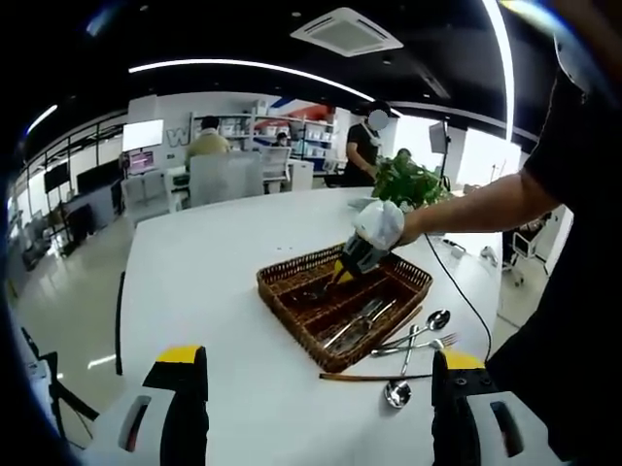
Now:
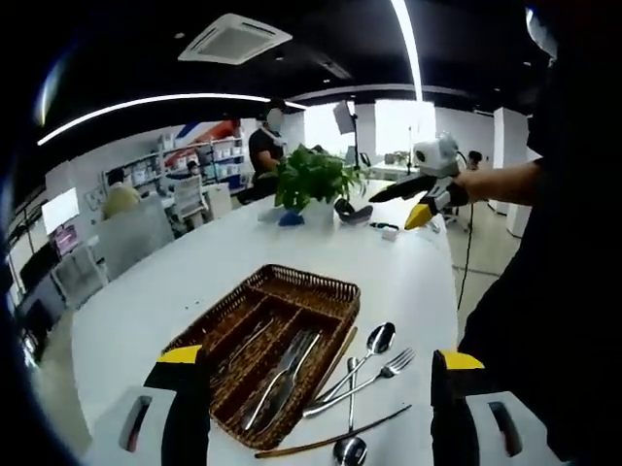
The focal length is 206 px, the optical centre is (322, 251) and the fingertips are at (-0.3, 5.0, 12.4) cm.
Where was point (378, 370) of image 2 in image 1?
[431, 340]
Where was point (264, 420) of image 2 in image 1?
[340, 347]
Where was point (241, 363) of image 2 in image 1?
[327, 302]
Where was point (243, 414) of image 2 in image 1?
[321, 338]
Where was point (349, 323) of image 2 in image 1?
[418, 301]
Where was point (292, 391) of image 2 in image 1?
[366, 332]
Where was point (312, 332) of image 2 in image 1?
[389, 298]
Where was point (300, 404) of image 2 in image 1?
[370, 344]
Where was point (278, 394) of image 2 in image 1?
[354, 332]
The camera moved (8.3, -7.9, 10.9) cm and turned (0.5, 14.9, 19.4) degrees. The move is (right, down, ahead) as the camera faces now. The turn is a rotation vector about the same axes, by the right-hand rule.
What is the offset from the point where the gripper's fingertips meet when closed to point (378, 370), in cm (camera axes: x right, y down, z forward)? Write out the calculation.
In image 1: (431, 340)
Lens distortion: too large to triangulate
Depth ≈ 28.8 cm
Right of the camera ≈ 9.1 cm
Down from the camera ≈ 19.6 cm
Offset = (right, down, depth) − fingertips = (9.1, 19.6, 28.8) − (-0.3, 5.0, 12.4) = (9.4, 14.6, 16.4) cm
Between the fingers? no
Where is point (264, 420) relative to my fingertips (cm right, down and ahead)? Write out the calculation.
In image 1: (340, 347)
Lens distortion: too large to triangulate
Depth ≈ 21.1 cm
Right of the camera ≈ -8.3 cm
Down from the camera ≈ 24.3 cm
Offset = (right, down, depth) − fingertips = (-8.3, 24.3, 21.1) − (-0.3, 5.0, 12.4) = (-8.0, 19.3, 8.7) cm
Between the fingers? no
